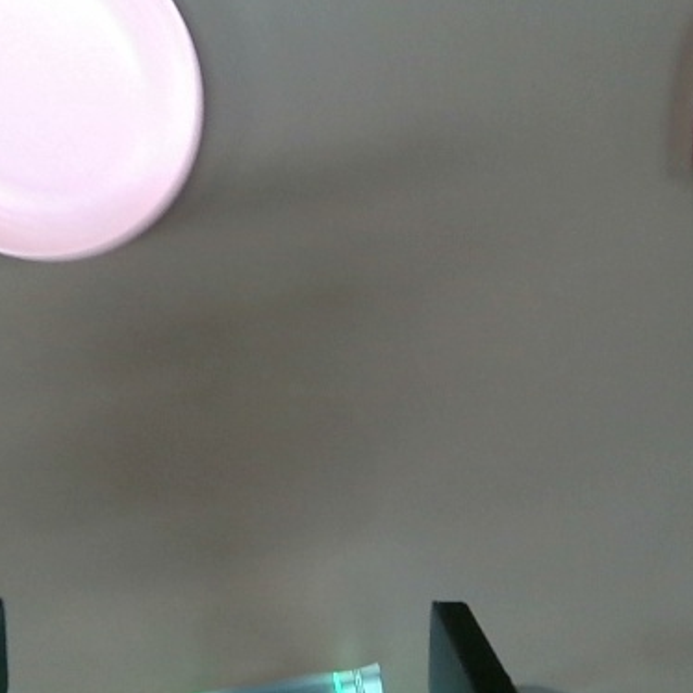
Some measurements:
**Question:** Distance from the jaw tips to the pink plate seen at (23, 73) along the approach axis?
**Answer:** 11.0 in

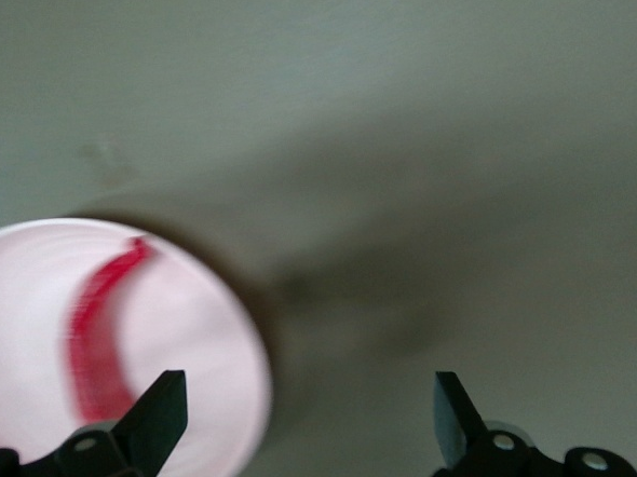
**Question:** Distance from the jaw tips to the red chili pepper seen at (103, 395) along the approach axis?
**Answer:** 3.4 in

